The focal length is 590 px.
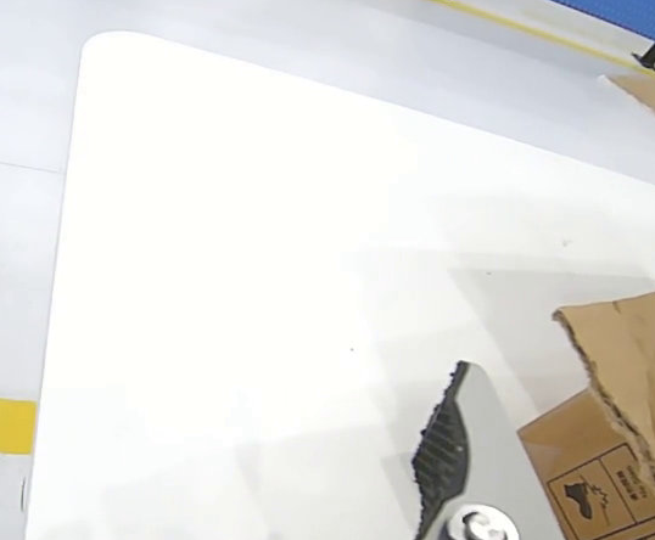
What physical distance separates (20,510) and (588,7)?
366.8cm

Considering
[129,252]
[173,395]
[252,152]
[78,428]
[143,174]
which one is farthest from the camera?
[252,152]

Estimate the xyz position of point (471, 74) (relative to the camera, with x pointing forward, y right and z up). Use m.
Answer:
(2.634, 0.549, 0.768)

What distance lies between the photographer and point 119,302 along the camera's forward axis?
269 mm

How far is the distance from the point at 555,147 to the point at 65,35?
1819 mm

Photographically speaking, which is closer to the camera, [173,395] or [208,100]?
[173,395]

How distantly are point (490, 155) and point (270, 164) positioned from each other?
237mm

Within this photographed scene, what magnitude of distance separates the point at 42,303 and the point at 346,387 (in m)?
0.87

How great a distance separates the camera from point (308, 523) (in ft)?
0.80

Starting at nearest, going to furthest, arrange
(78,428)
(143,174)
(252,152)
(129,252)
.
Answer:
1. (78,428)
2. (129,252)
3. (143,174)
4. (252,152)

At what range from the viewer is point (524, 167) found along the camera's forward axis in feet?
1.90

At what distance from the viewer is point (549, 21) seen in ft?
11.52

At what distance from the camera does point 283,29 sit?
2.19 meters

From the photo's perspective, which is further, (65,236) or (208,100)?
(208,100)

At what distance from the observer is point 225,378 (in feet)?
0.89

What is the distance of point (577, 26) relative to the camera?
359.0 centimetres

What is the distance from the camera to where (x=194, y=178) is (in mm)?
357

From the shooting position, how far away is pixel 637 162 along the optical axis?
279.8 cm

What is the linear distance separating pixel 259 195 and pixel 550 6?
351.6 cm

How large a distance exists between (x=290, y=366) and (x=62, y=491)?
130mm

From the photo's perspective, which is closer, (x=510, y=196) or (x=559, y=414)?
(x=559, y=414)

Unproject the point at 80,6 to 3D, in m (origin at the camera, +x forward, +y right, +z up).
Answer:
(1.717, -0.729, 0.808)

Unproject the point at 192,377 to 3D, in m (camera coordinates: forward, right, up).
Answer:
(0.262, -0.060, -0.049)
